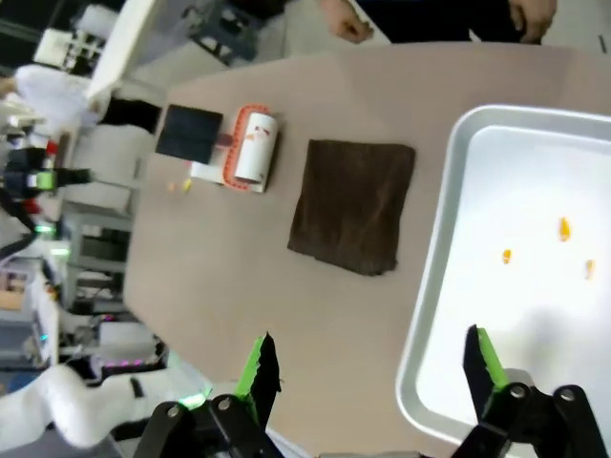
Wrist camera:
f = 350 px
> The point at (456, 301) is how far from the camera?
342 mm
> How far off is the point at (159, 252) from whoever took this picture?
742 mm
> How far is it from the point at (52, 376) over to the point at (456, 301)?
782 mm
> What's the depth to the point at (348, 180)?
437 mm
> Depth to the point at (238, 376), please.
539 mm
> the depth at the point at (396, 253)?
394 mm
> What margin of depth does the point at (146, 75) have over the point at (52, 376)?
2563 mm
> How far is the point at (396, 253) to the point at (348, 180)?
112 mm
